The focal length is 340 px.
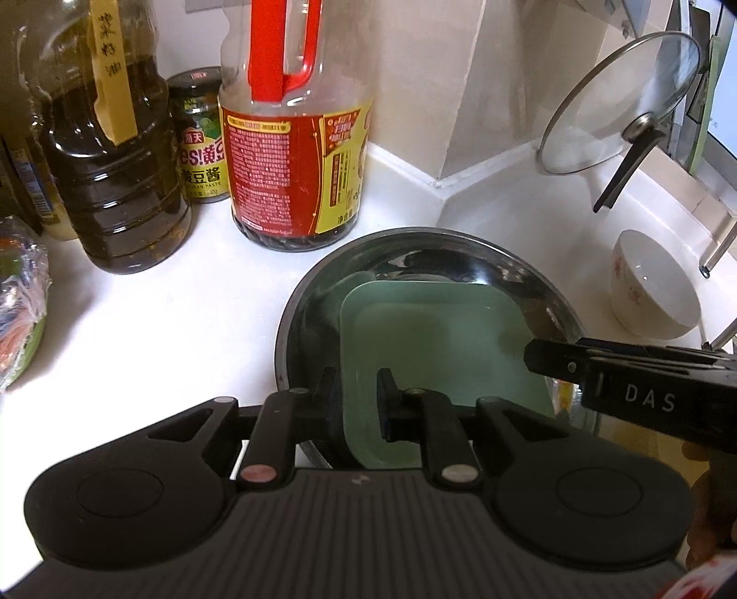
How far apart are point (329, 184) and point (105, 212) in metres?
0.175

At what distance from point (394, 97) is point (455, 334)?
19.9cm

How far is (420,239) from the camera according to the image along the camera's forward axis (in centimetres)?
25.7

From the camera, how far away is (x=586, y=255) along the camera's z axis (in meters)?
0.337

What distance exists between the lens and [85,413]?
0.552ft

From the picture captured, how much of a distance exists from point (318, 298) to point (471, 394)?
11.9cm

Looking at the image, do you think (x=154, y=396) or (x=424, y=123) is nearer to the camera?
(x=154, y=396)

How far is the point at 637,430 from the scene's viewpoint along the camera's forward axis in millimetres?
199

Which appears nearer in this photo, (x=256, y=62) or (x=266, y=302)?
(x=256, y=62)

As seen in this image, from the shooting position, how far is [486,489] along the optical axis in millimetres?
55

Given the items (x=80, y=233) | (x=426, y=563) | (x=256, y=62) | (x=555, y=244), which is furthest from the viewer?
(x=555, y=244)

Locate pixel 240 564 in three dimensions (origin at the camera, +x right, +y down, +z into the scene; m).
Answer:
(-0.017, 0.040, 0.035)

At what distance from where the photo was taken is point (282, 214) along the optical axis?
24.4 centimetres

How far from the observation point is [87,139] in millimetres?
160

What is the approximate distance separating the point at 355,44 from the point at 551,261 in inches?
10.95

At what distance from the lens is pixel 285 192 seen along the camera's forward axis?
0.229 metres

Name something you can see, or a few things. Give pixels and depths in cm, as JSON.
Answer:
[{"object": "sauce jar", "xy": [201, 138], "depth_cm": 25.7}, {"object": "steel bowl", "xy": [318, 286], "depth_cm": 22.0}, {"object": "white bench", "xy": [161, 332], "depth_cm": 21.9}, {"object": "green square plate", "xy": [442, 341], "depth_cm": 23.5}]

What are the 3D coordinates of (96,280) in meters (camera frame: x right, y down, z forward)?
(-0.235, -0.008, 0.239)
